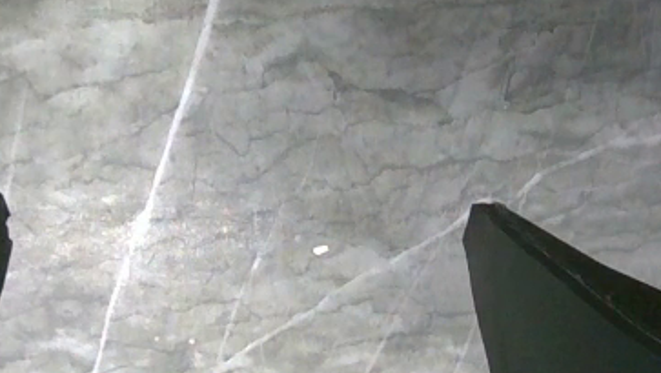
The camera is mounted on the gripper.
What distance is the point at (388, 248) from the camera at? Close to 0.219 meters.
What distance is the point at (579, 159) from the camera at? Close to 0.207 meters.
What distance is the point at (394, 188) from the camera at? Close to 0.213 meters.
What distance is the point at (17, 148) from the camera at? Close to 0.216 meters.
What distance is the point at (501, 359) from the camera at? Close to 0.132 meters.
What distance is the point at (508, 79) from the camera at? Close to 0.201 meters.
